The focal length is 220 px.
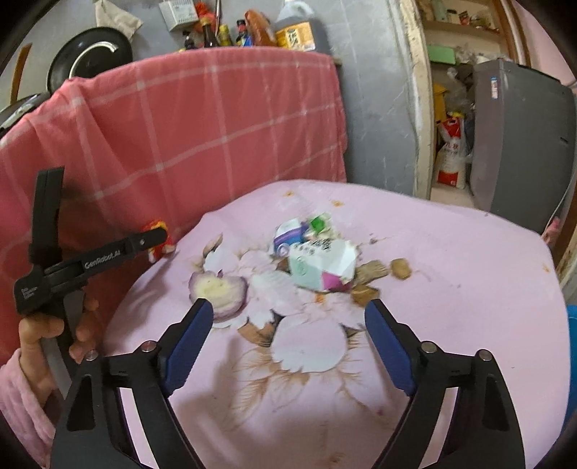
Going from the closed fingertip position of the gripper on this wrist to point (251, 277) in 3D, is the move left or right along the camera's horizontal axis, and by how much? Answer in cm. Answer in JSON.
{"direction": "left", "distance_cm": 3.0}

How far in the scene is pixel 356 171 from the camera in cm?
67.4

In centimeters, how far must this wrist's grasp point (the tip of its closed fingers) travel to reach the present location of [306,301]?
3.1

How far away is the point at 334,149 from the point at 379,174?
0.202 metres

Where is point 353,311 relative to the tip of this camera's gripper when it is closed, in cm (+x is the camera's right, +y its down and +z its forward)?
(4.4, 1.1, 0.9)

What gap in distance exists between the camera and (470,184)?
40.64 inches

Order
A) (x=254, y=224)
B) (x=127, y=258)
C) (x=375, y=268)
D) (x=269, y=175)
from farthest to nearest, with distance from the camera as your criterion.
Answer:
1. (x=269, y=175)
2. (x=254, y=224)
3. (x=375, y=268)
4. (x=127, y=258)

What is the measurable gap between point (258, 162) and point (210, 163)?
9.4 centimetres

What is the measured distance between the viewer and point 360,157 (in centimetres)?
63.7

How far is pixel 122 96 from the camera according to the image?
0.482ft

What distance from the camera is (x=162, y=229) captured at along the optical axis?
21.1cm

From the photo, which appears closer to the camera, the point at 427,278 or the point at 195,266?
the point at 427,278

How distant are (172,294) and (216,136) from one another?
215 millimetres

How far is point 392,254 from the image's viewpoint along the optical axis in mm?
187

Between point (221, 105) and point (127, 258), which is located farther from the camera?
point (221, 105)

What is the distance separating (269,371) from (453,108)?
1.700 metres

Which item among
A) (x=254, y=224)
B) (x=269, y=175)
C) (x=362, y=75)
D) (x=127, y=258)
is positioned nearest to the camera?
(x=127, y=258)

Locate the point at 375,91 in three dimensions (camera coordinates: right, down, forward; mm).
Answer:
(249, -418, 480)

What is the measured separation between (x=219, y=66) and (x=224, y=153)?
0.133 m

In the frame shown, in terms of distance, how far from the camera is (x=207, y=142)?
267mm

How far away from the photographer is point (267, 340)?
0.450 ft

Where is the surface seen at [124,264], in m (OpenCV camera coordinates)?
(-0.200, 0.029, 0.220)

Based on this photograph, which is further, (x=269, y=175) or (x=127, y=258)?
(x=269, y=175)

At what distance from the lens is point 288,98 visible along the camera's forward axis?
0.352 metres

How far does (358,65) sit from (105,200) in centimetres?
65.6

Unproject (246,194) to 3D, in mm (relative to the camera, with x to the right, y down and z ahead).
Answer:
(-63, -72, 341)

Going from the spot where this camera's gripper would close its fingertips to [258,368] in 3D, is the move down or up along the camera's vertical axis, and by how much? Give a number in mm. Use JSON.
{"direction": "down", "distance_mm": 42}
